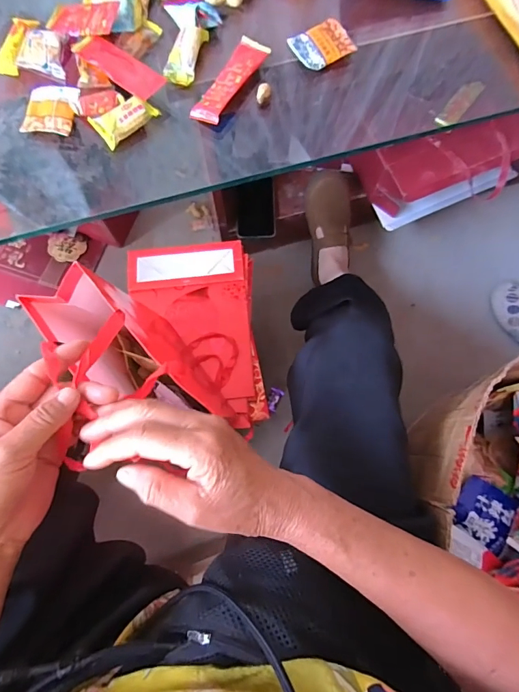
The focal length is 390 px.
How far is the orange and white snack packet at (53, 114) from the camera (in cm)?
40.0
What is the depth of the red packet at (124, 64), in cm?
40.0
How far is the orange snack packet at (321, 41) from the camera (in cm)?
41.5
